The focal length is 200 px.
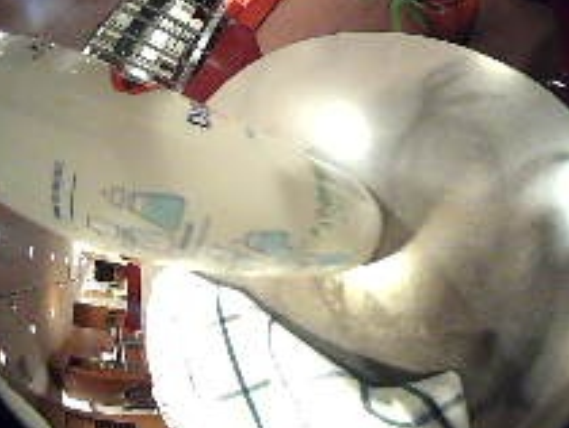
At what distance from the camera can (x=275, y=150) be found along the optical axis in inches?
2.34

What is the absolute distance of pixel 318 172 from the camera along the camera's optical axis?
6.9cm

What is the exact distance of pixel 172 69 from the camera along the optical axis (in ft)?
11.536

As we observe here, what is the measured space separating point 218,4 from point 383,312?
6361 millimetres

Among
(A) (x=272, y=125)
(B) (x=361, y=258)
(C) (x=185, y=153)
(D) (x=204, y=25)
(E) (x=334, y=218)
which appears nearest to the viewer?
(C) (x=185, y=153)

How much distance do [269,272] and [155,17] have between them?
5.970 m

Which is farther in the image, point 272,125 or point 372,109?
point 272,125

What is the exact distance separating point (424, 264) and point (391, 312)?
0.094 ft

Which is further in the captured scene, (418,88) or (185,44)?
(185,44)

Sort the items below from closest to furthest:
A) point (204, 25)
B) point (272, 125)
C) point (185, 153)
point (185, 153)
point (272, 125)
point (204, 25)

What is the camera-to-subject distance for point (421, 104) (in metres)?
0.084

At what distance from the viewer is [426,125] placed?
0.082 metres

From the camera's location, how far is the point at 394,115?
0.096 m

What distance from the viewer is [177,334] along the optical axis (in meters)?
0.201

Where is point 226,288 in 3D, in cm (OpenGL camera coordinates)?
(-5.1, -6.6, -17.6)

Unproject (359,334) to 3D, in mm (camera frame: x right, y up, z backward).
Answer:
(38, -66, -99)

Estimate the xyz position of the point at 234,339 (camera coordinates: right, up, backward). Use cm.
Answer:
(-3.8, -9.6, -14.4)

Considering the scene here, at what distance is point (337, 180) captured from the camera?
7.6 cm

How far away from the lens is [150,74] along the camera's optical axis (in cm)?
330.1

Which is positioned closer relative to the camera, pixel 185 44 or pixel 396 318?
pixel 396 318

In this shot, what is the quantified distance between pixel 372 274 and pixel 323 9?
92.74 inches

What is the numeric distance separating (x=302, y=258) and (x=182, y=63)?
5509 millimetres

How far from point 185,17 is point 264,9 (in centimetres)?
300.6
